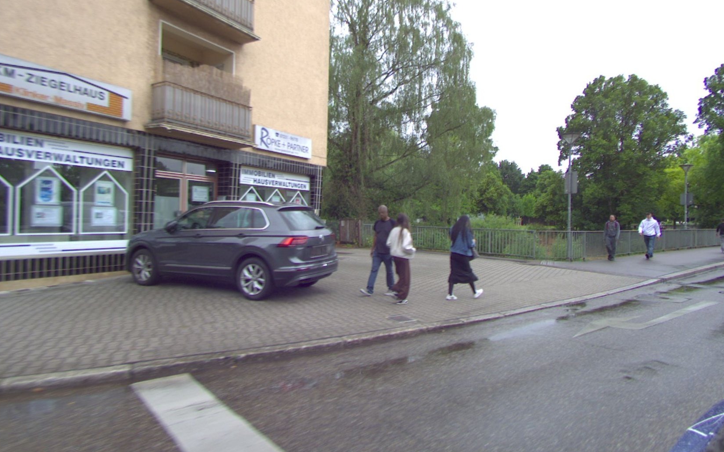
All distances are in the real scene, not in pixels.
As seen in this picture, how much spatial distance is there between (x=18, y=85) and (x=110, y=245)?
135 inches

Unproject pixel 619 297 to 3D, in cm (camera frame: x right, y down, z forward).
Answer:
(520, 138, 894)

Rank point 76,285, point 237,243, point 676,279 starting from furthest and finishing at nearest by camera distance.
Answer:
point 676,279
point 76,285
point 237,243

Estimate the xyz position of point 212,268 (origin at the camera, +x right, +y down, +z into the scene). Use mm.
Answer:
(-2635, 715, 7601)

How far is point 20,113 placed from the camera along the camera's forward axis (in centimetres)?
771

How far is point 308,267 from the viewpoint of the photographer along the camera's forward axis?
7291mm

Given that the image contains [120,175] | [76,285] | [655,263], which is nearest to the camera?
[76,285]

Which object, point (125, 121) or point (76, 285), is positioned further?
point (125, 121)

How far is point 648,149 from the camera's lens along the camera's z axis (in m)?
55.4

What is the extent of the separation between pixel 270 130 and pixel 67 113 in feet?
18.3

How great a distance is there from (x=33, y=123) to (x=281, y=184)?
711 centimetres

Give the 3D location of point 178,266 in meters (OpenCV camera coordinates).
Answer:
(-3.41, 0.73, 7.99)

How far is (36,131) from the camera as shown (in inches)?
317

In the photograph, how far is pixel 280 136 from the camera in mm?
13375

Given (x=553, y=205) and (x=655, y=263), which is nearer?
(x=655, y=263)

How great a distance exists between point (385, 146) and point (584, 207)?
42.5 m

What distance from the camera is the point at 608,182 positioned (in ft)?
180

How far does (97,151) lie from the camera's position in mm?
9124

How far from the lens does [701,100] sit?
50998mm

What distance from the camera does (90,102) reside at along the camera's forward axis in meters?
8.53

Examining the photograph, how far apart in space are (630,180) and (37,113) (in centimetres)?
6073

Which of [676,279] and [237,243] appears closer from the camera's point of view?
[237,243]

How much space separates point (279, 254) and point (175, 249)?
230cm
